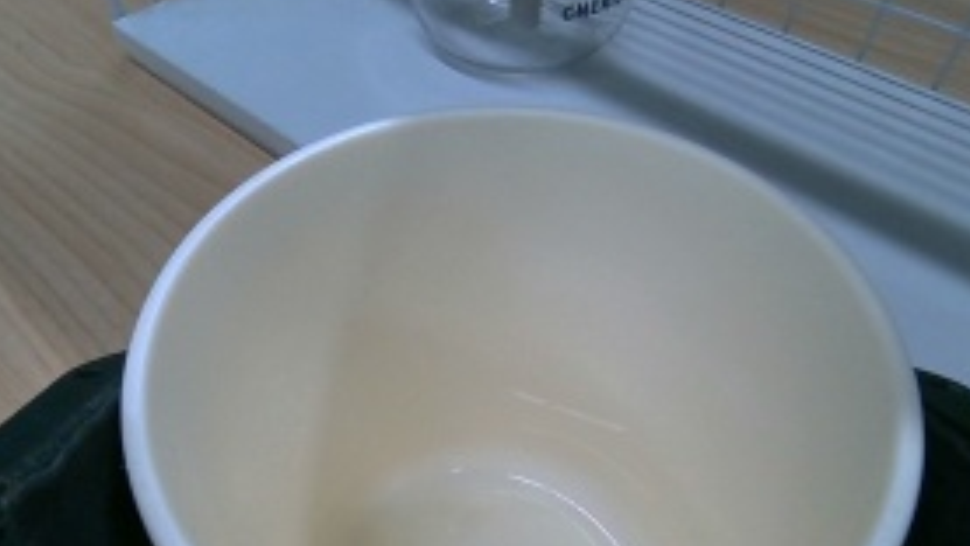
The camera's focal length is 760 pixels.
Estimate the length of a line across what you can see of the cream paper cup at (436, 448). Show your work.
Physical size ≈ 7.5 cm
Opposite edges: (127, 448), (919, 448)
Size in the image = 919 − 127 = 792 px
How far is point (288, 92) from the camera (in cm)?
24.0
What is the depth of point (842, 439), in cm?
8.3
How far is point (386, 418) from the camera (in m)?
0.14
